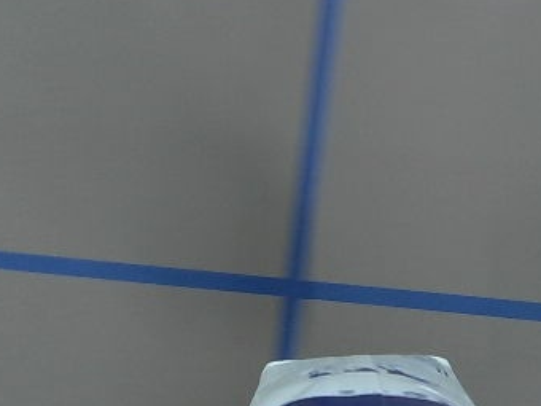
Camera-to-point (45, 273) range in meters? I'd say 0.411 m.
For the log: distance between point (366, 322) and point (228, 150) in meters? Roughly 0.118 m in a straight line.
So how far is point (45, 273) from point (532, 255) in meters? Approximately 0.261 m.
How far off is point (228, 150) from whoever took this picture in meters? I'd estimate 0.399 m.
